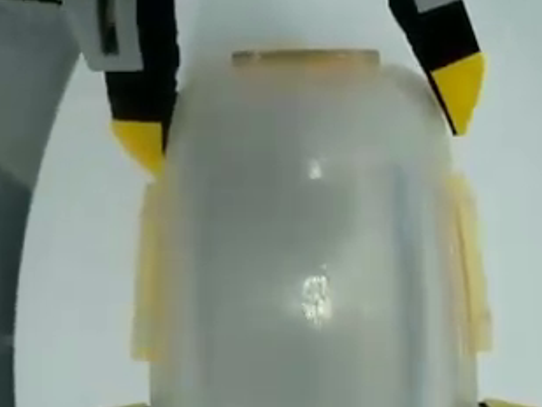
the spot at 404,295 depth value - 123 mm
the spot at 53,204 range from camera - 220 mm
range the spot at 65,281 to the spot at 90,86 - 148 mm
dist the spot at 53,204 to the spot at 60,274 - 49 mm
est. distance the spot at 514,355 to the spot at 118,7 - 235 mm
